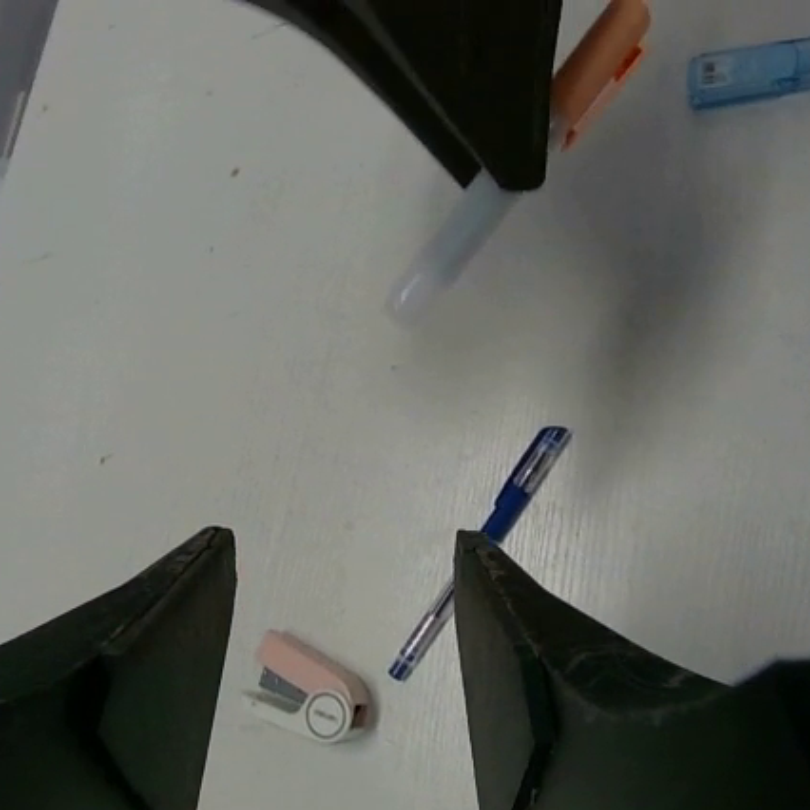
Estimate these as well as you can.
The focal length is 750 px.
- Camera view: the blue pen @ (x=520, y=489) left or right of the gripper? Tell me briefly.
- Confirmed: right.
